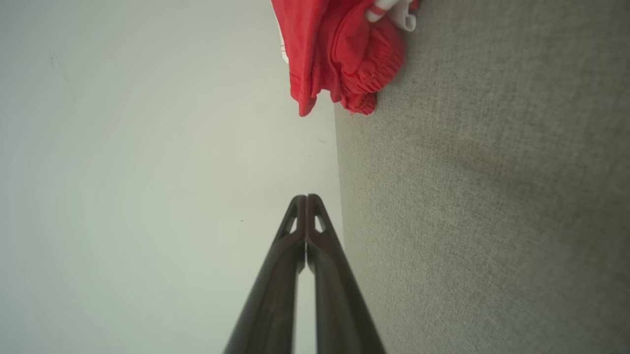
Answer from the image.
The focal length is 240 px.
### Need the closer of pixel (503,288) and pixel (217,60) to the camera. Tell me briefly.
Pixel (503,288), I think.

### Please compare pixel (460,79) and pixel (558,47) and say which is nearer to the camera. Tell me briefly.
Pretty sure it's pixel (558,47).

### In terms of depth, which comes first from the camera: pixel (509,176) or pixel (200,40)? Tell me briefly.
Closer: pixel (509,176)

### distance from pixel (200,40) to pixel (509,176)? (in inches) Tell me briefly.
It's about 19.6 inches.

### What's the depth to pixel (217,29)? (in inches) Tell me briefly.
That's 16.8 inches.

